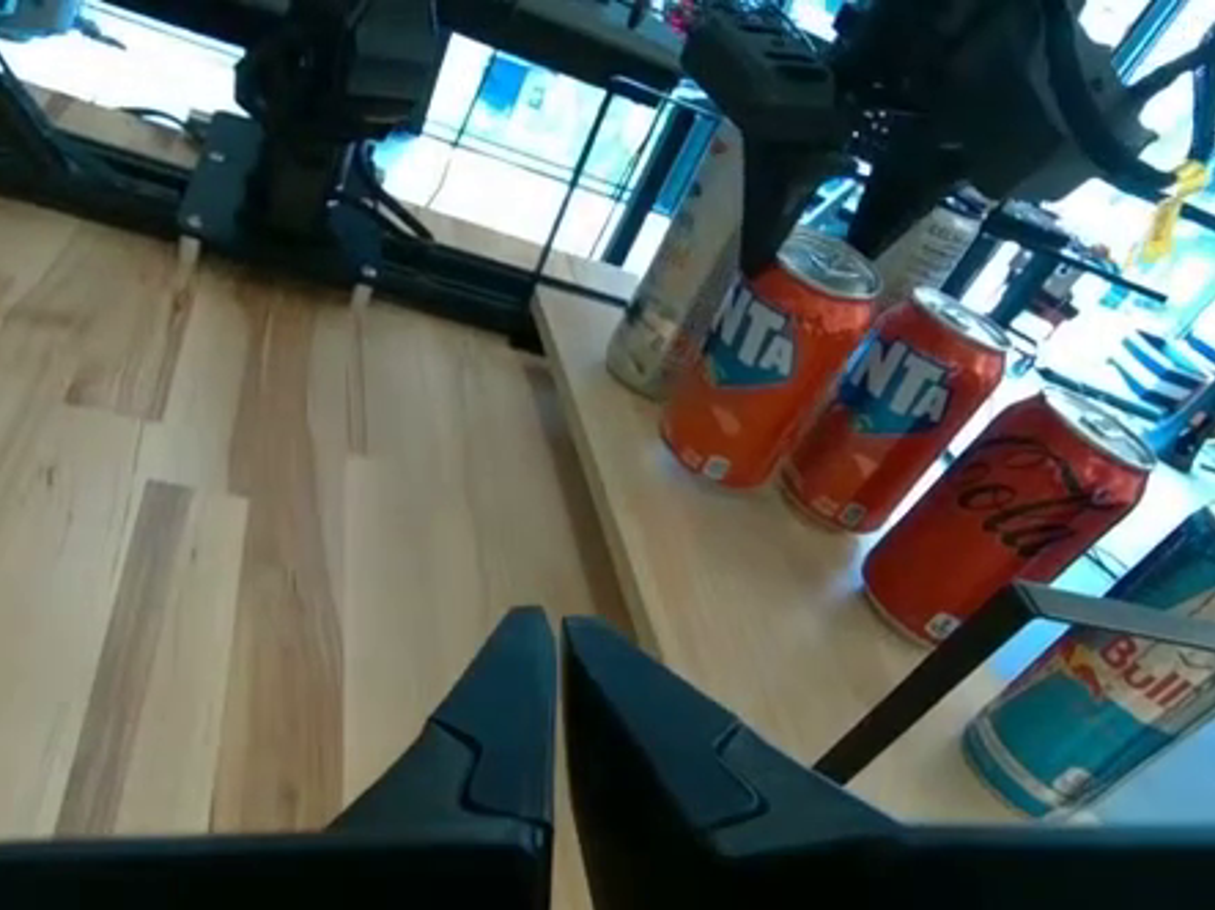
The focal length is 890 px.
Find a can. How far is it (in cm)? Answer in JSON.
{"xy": [922, 374], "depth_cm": 42.0}
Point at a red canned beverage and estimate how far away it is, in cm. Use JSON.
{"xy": [1043, 483], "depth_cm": 36.4}
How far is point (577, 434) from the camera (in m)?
0.473
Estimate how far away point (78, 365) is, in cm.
42.6
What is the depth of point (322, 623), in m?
0.361
